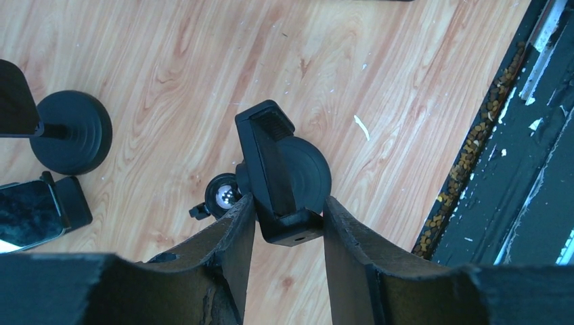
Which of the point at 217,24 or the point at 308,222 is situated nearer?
the point at 308,222

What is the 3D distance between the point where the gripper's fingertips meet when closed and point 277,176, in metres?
0.013

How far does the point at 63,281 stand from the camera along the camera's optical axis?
32 millimetres

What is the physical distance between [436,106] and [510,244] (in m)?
0.174

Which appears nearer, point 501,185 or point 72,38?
point 501,185

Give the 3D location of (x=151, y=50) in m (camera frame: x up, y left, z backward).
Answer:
(0.149, 0.182, -0.377)

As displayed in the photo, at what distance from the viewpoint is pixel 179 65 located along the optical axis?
373mm

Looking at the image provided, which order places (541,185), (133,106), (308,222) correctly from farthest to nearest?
(133,106)
(541,185)
(308,222)

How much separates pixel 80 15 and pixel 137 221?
0.288 metres

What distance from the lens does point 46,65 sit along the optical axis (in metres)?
0.397

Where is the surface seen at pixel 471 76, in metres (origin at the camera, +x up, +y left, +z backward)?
(0.100, -0.203, -0.328)

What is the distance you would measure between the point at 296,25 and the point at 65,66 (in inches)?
12.52

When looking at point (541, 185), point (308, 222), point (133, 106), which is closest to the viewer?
point (308, 222)

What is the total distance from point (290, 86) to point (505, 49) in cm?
24.6

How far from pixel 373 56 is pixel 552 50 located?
7.52 inches

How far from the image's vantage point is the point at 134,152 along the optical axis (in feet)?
1.257

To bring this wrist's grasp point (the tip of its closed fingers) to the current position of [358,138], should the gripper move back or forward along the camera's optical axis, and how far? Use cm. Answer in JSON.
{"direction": "forward", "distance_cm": 19.6}

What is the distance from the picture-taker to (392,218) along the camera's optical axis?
342mm

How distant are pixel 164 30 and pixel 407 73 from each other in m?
0.309

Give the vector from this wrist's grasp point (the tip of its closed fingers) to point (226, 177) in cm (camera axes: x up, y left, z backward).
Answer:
(1.1, 3.5, -1.3)

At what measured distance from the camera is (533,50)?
32.1 centimetres

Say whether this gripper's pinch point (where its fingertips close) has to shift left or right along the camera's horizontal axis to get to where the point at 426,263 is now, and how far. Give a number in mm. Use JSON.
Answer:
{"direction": "right", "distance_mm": 34}

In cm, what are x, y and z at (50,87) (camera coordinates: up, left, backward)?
(10.7, 33.2, -39.7)

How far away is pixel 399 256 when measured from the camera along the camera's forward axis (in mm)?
75

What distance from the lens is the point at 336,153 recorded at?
0.349 m

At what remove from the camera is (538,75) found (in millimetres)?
319
